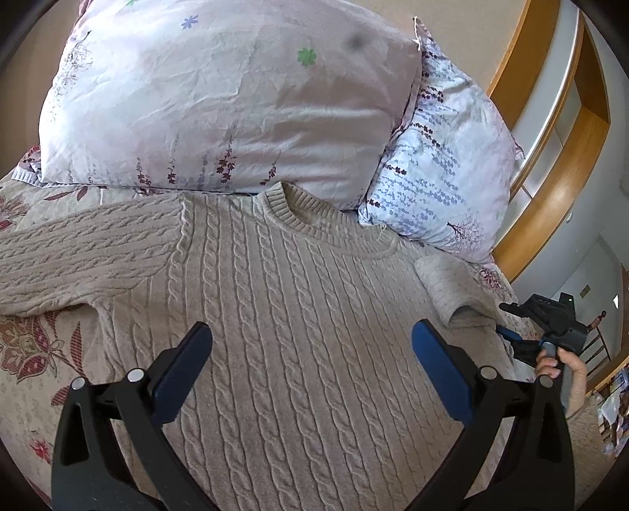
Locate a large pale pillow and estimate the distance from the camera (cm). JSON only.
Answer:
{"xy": [220, 102], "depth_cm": 18.9}

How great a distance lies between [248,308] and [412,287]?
0.717ft

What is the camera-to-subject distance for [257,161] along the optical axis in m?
0.256

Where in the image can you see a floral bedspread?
(35, 346)

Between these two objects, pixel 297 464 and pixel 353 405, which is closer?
pixel 297 464

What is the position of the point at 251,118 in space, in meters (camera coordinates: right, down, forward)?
(-0.063, -0.142, 0.214)

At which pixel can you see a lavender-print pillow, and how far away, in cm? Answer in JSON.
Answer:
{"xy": [440, 165], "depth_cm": 34.6}

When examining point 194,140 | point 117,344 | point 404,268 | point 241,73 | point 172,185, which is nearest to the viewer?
point 117,344

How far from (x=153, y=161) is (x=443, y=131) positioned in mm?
432

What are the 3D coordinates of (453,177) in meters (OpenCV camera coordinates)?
(0.246, -0.141, 0.358)

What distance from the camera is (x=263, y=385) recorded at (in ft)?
0.487

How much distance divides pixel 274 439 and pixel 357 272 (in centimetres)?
20.2

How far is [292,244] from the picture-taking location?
0.268 metres

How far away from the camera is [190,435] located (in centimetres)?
10.3

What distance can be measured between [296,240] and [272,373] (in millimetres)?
159

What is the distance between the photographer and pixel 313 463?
0.383 feet

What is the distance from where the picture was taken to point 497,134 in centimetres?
35.9

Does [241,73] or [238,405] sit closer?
[238,405]

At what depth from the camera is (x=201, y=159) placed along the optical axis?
22.7cm

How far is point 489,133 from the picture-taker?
1.156 feet

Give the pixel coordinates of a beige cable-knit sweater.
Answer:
(283,314)
